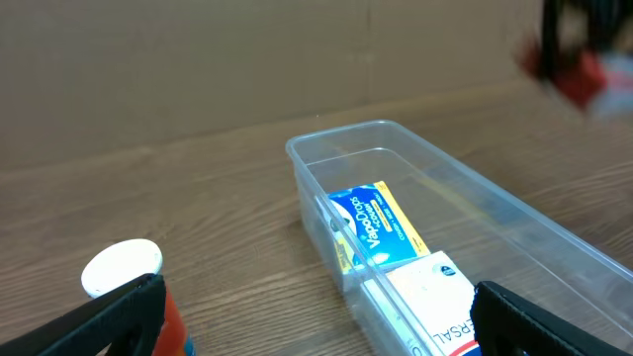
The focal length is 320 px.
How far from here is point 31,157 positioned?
0.506 m

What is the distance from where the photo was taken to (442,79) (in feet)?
2.376

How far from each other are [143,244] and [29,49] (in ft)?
1.535

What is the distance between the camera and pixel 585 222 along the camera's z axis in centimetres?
35.7

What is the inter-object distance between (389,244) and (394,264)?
2.1 centimetres

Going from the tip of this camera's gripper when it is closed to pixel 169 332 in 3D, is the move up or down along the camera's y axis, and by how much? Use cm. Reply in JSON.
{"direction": "down", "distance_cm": 4.9}

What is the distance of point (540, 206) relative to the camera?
0.385 meters

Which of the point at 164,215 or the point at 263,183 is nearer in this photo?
the point at 164,215

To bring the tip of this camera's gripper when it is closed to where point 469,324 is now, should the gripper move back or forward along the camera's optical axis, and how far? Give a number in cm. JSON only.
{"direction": "forward", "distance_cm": 11.4}

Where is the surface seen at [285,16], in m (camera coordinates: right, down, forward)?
(-0.055, -0.276, 0.541)

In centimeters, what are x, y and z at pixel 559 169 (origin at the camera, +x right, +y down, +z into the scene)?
(34.0, -1.3, 44.8)

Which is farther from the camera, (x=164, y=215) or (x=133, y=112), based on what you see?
(x=133, y=112)

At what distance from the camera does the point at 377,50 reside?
63.3 cm

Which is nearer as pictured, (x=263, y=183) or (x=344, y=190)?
(x=344, y=190)

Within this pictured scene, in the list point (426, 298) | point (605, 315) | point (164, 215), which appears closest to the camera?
point (426, 298)

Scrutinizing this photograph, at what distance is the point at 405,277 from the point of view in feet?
0.804

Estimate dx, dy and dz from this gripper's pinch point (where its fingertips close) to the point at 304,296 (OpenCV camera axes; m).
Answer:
(-0.012, 0.072, 0.195)

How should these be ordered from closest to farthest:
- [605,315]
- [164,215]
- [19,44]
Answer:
[605,315] → [164,215] → [19,44]

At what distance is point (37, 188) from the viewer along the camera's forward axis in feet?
1.495

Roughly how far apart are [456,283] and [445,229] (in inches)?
4.92

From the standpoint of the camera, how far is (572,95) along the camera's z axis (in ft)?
0.869

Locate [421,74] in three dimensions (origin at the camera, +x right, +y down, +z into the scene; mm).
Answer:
(226, -228, 698)

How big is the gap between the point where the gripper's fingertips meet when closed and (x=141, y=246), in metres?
0.110

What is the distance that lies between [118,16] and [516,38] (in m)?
0.808

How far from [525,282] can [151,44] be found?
0.575 metres

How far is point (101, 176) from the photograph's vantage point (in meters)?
0.478
